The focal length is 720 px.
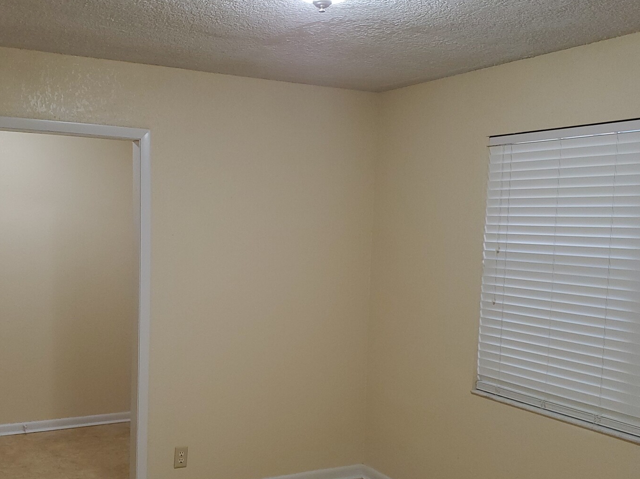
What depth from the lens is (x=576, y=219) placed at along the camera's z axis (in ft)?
10.9

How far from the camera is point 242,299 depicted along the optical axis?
4.17 m

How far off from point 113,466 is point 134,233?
1.70 m

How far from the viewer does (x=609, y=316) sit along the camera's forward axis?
10.4 feet

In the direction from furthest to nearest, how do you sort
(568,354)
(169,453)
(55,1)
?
(169,453), (568,354), (55,1)

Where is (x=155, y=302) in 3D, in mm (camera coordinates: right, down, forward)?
(-904, 347, 3884)

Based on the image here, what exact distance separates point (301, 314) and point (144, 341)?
997 millimetres

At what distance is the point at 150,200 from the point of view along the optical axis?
384 centimetres

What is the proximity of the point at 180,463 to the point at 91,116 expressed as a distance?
1972 millimetres

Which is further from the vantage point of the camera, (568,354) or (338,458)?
(338,458)

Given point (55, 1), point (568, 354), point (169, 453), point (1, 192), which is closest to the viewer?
point (55, 1)

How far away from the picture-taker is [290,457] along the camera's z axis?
436cm

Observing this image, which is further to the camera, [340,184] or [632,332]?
[340,184]

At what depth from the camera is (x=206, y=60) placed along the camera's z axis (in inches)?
146

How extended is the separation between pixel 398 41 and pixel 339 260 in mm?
1626

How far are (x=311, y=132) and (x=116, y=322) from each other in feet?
7.71

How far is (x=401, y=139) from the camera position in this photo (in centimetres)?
440

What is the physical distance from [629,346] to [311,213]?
1971 millimetres

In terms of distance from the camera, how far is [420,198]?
423 centimetres

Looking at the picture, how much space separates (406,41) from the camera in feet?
10.6

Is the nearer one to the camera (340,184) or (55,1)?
(55,1)

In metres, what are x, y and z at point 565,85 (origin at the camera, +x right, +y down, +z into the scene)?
(1.10, -0.69, 3.39)

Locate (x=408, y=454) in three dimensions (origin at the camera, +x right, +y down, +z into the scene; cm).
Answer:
(53, 128, 426)
